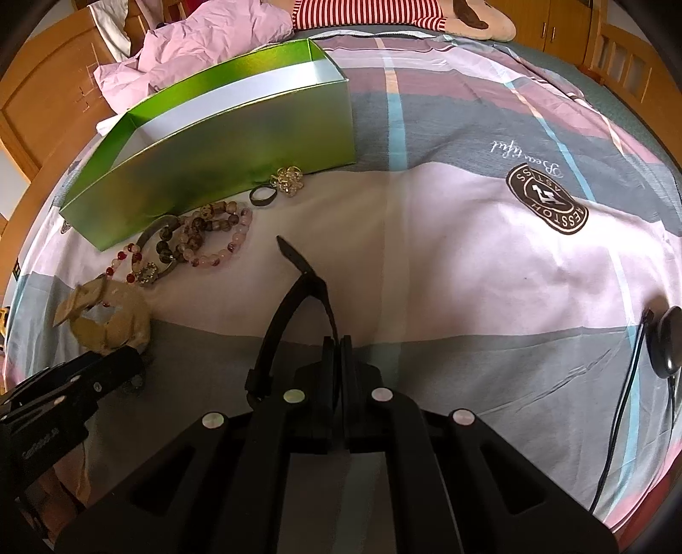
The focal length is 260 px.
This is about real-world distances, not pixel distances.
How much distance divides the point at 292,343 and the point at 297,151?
0.429 ft

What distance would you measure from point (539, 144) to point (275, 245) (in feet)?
0.946

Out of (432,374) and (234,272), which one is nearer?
(432,374)

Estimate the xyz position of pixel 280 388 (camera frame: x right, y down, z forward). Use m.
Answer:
(-0.029, 0.056, 0.123)

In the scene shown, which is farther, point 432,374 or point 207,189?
point 207,189

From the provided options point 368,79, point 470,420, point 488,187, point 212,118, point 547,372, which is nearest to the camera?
point 470,420

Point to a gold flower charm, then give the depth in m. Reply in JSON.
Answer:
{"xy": [289, 180], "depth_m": 0.177}

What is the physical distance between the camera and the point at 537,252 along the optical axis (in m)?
0.138

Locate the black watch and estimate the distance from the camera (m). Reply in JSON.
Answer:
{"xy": [294, 298], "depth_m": 0.136}

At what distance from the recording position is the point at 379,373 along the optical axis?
9.4 centimetres

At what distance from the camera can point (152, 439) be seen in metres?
0.111

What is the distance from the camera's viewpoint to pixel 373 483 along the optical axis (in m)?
0.096

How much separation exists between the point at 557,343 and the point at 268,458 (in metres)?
0.158

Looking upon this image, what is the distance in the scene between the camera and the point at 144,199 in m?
0.165

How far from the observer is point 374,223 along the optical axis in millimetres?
163

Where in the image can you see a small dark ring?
(262, 197)

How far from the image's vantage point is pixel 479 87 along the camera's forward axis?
0.853 feet

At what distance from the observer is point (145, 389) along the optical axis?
5.02 inches

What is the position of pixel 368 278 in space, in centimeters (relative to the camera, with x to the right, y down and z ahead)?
(1.7, 0.0, 14.6)

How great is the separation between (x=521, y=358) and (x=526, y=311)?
0.029 metres
